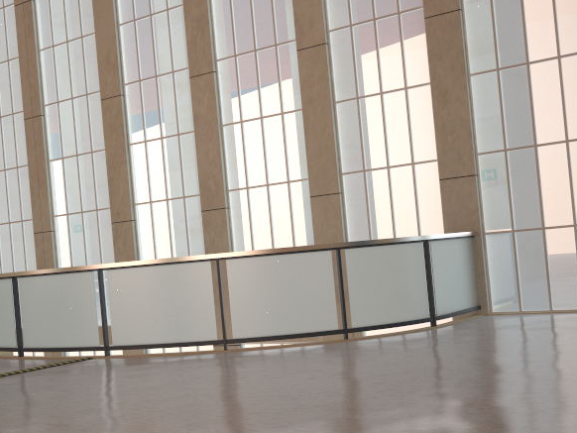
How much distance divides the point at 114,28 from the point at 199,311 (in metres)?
11.4

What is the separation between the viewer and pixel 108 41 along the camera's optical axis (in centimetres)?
2443

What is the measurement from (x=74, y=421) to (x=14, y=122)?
1904 cm

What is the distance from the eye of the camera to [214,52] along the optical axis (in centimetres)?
2255

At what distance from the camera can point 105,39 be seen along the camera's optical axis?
80.3 feet

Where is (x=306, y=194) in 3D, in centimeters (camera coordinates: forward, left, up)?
(2115, -43, 52)

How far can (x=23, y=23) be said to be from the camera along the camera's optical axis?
26346mm

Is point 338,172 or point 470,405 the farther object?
point 338,172

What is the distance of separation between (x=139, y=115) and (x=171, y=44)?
2170 millimetres

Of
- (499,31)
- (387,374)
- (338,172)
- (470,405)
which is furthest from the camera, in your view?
(338,172)

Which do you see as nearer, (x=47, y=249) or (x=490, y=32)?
(x=490, y=32)

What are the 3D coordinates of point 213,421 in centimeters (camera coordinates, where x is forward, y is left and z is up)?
(899, 77, -212)

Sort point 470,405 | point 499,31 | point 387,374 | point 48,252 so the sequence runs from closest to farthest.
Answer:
point 470,405, point 387,374, point 499,31, point 48,252

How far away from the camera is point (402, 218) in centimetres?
1981

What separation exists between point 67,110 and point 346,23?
940cm

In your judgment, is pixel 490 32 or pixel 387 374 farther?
pixel 490 32

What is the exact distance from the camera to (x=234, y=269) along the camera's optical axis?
51.7 feet

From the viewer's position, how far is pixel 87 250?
25233 millimetres

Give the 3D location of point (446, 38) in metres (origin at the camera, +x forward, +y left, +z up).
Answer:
(19.05, -3.33, 3.78)

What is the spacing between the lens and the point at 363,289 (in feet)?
52.7

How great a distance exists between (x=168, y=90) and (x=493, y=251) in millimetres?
9787

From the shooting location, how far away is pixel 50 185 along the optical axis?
1023 inches

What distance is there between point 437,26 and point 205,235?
7.82 m
